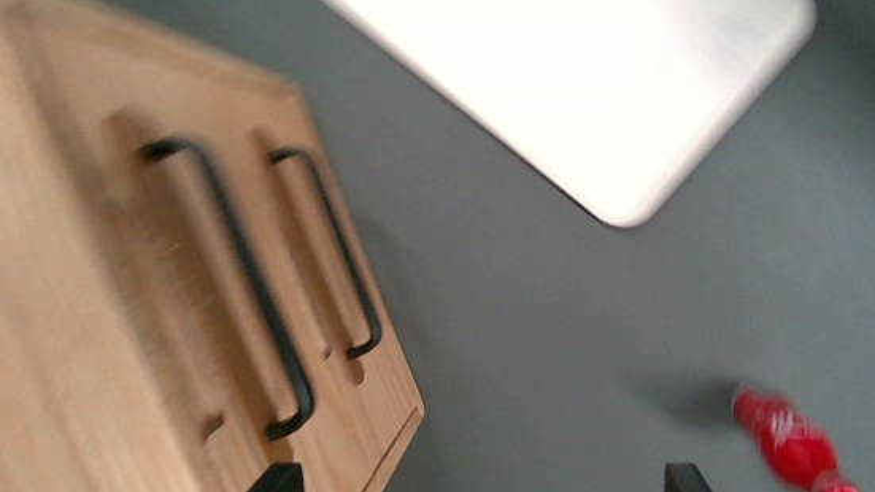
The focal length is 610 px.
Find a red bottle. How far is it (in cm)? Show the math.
Pixel: (796, 448)
Edges: (779, 476), (823, 432)
Size in the image = sqrt((823 - 779)**2 + (476 - 432)**2) = 62 px
Real size ~ 5.2 cm
Depth = focal length * real size / size in the image = 610 * 5.2 / 62 = 51.2 cm
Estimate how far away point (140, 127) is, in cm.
32.1
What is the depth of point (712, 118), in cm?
56.6
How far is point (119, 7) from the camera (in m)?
0.582
